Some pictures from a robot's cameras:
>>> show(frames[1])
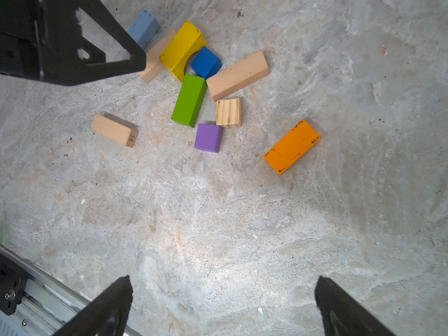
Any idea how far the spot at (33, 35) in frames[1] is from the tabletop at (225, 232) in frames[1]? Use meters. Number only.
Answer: 0.227
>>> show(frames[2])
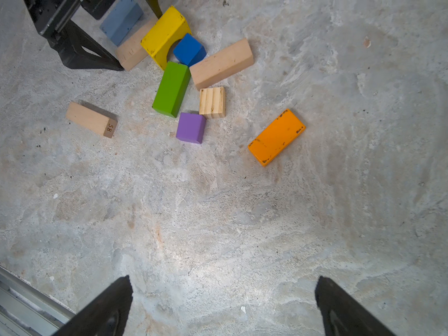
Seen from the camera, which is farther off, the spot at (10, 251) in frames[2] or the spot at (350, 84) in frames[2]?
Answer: spot at (10, 251) in frames[2]
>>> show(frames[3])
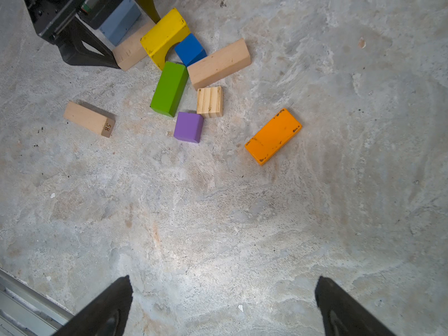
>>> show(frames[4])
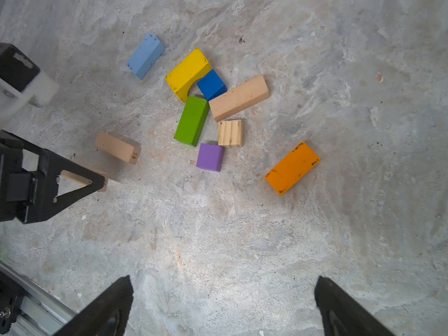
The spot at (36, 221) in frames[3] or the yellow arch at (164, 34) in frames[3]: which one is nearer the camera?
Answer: yellow arch at (164, 34) in frames[3]
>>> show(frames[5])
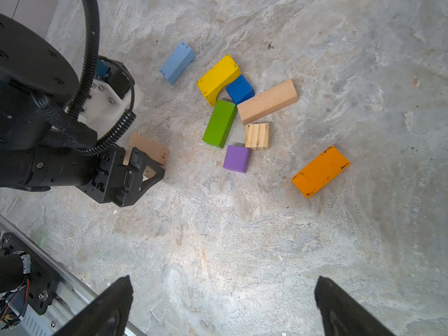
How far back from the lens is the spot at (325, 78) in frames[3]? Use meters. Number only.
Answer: 0.221
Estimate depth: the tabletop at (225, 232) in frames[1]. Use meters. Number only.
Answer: 0.235
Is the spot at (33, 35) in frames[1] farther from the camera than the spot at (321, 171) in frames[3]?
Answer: no
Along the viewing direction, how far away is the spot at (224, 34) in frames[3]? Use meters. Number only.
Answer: 0.256
